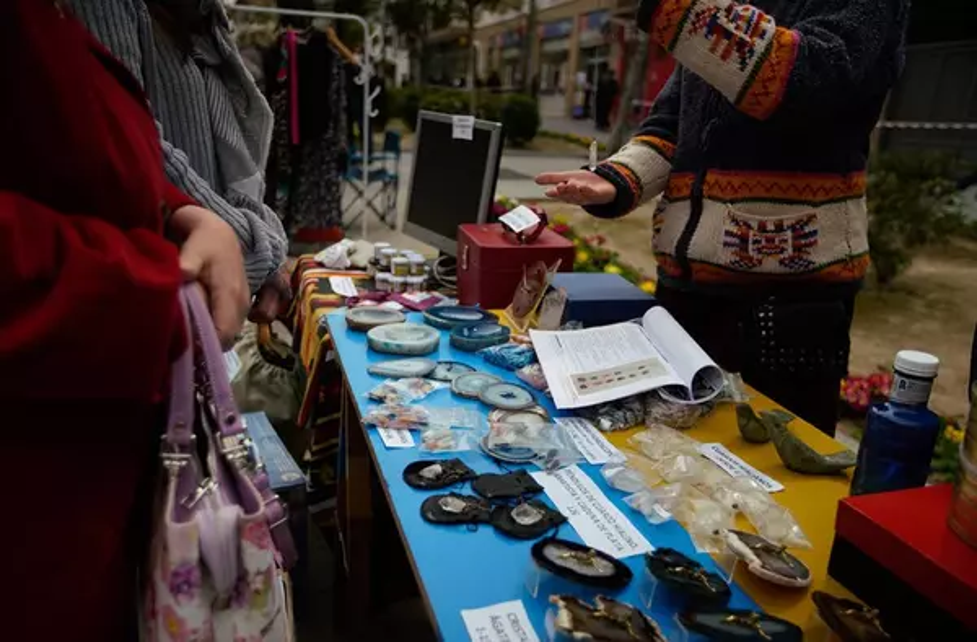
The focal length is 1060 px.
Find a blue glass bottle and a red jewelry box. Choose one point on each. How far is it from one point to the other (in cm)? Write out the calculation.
Blue glass bottle: at (899, 430), depth ≈ 132.2 cm
Red jewelry box: at (502, 263), depth ≈ 222.1 cm
Offset in the image plane ≈ 54.8 cm
Depth offset = 222.1 - 132.2 = 89.9 cm
Straight-line distance = √(offset in the image plane² + depth offset²) = √(54.8² + 89.9²) = 105.3 cm
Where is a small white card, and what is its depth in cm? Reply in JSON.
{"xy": [593, 514], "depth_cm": 138.6}
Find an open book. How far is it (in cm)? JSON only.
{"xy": [626, 362], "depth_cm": 171.3}
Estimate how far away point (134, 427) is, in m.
1.121
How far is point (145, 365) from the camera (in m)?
1.072
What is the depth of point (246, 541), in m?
1.140
